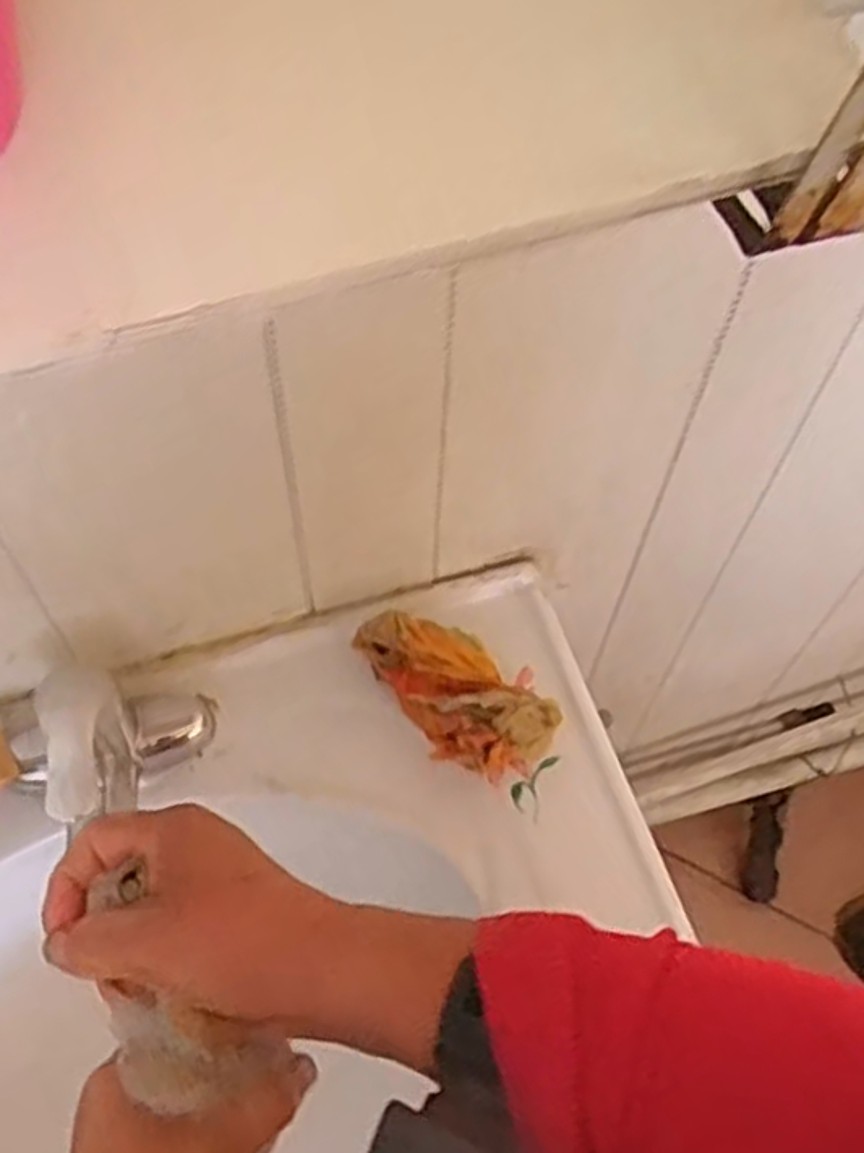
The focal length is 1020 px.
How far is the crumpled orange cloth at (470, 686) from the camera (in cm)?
63.6
